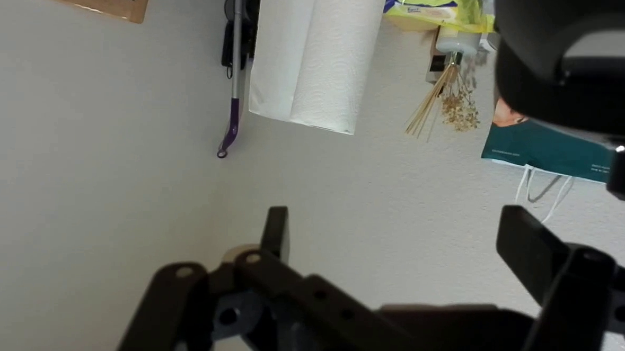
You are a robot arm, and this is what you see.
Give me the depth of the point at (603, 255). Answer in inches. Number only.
4.5

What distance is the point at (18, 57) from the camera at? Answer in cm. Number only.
98.2

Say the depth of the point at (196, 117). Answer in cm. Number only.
132.2

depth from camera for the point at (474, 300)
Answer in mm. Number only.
781

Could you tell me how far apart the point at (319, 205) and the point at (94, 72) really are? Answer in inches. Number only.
28.3

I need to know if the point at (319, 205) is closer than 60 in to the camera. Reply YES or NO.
YES

